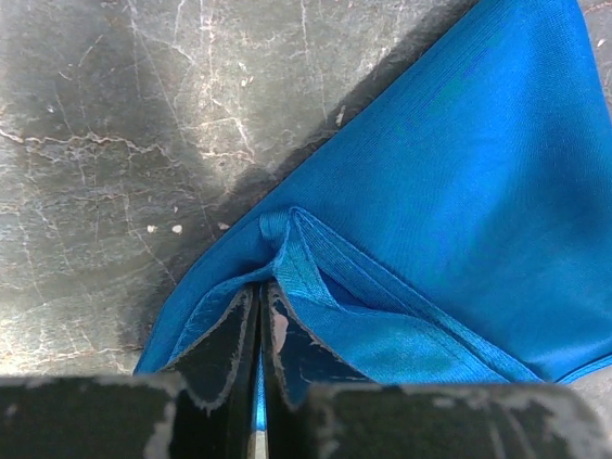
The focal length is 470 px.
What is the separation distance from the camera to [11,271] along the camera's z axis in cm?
11.6

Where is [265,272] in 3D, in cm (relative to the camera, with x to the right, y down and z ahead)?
(-1.3, 1.3, 14.2)

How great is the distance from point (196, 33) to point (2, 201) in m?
0.061

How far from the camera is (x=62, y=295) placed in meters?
0.126

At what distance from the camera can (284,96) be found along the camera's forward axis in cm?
12.3

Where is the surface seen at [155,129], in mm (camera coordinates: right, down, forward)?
(-37, -25, 114)

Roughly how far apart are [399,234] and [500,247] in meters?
0.052

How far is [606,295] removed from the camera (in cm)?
24.2

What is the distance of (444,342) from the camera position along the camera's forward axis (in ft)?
0.678

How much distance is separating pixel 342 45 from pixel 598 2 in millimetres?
88

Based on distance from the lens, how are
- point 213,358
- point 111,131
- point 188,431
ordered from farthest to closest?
point 111,131 → point 213,358 → point 188,431

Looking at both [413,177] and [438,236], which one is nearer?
[413,177]

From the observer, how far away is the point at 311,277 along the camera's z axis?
155 mm

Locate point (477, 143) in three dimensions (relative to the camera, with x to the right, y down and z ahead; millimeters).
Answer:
(56, -28, 159)

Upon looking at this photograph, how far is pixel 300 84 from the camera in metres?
0.124

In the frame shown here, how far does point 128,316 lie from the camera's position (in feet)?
0.458

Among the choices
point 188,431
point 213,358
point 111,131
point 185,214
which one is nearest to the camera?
point 188,431

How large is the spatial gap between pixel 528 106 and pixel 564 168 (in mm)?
36

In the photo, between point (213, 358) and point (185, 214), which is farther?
point (185, 214)

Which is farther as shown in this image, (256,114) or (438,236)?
(438,236)

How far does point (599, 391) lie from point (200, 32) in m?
0.356

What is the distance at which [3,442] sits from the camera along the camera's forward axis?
29mm

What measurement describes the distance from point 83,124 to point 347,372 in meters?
0.081
